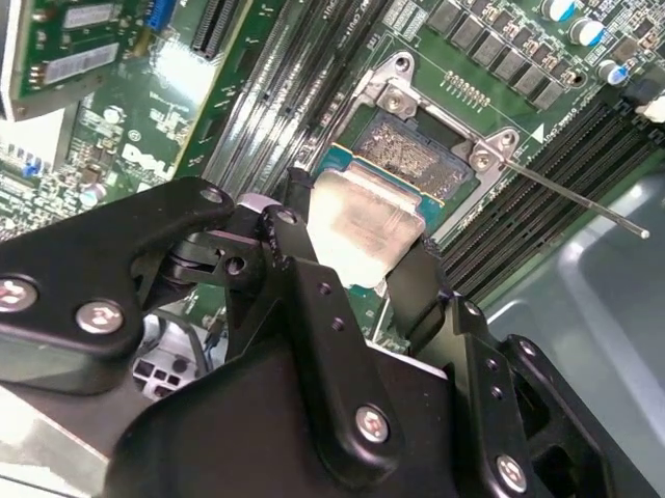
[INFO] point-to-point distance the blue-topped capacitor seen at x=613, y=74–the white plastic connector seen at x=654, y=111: 0.8 inches
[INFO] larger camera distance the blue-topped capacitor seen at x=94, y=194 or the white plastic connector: The blue-topped capacitor
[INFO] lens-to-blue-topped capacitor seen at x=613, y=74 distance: 5.9 inches
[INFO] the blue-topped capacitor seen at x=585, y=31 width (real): 0.4 inches
